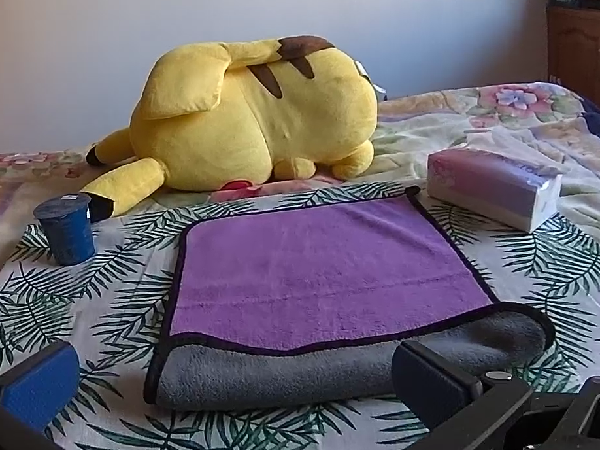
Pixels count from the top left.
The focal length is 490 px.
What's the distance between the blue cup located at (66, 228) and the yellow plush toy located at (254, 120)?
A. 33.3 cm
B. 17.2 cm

A

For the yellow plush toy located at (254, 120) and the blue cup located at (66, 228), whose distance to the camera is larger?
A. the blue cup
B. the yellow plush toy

B

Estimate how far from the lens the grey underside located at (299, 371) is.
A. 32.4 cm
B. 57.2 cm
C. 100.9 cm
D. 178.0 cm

A

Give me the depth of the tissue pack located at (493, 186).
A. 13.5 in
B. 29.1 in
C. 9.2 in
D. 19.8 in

D

